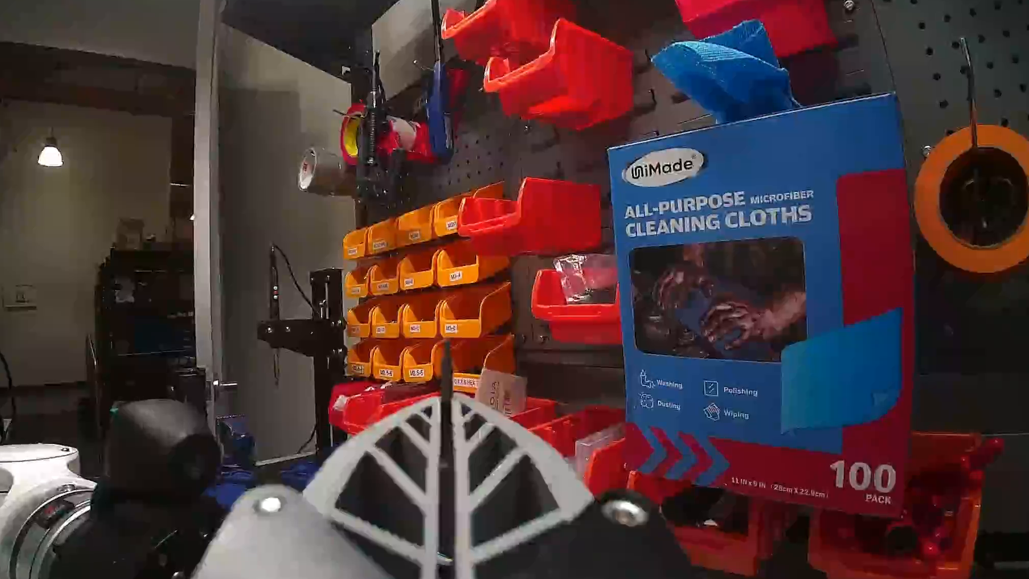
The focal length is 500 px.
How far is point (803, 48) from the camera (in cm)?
41.1
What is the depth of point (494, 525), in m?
0.080
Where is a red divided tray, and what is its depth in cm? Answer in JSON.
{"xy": [551, 216], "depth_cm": 54.6}
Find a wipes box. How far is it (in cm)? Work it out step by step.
Position in the image: (764, 248)
Edges: (622, 320), (911, 304)
Apparent size = √((911 - 622)² + (320 - 304)²) = 289 px
Physical size ≈ 17.3 cm
Distance = focal length × physical size / apparent size = 500 × 17.3 / 289 = 29.9 cm
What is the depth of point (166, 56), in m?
2.268
